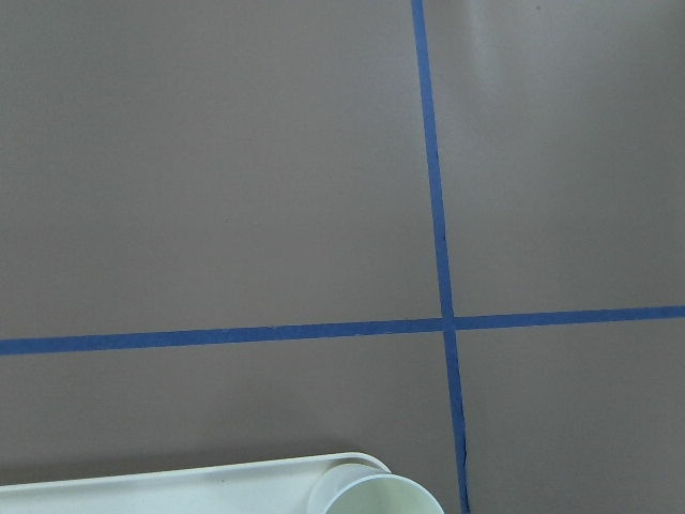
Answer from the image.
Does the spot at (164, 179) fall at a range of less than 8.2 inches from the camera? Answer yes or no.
No
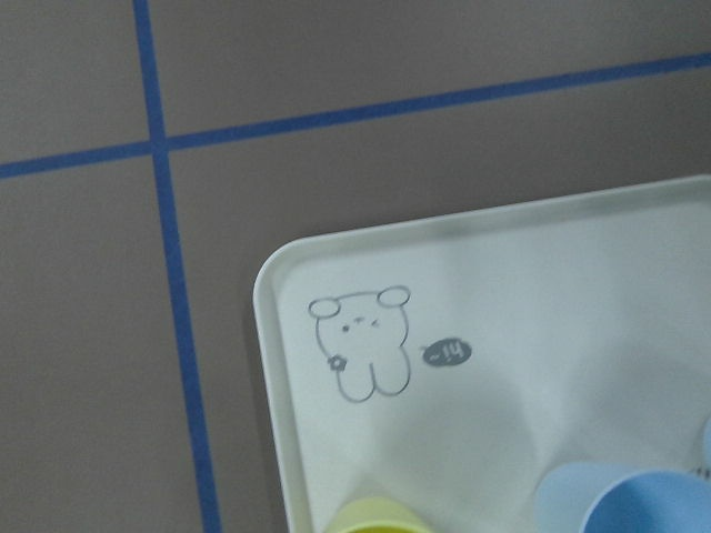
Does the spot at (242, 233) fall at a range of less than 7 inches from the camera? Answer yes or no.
No
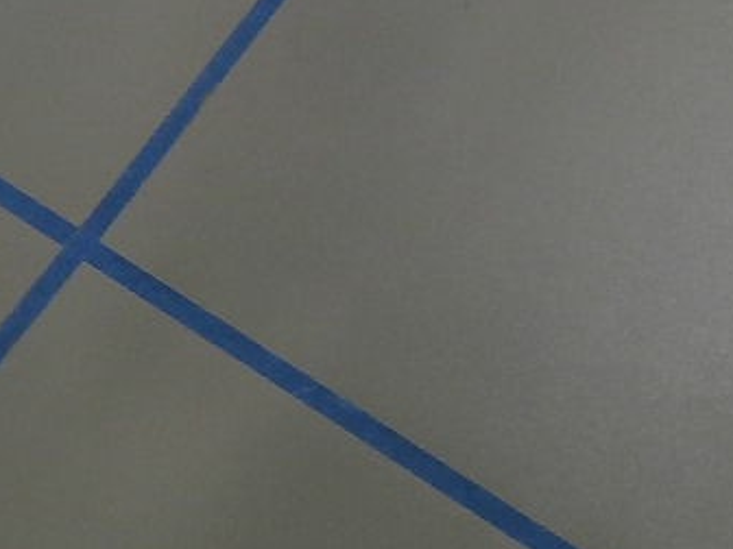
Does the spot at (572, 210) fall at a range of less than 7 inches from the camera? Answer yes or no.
No
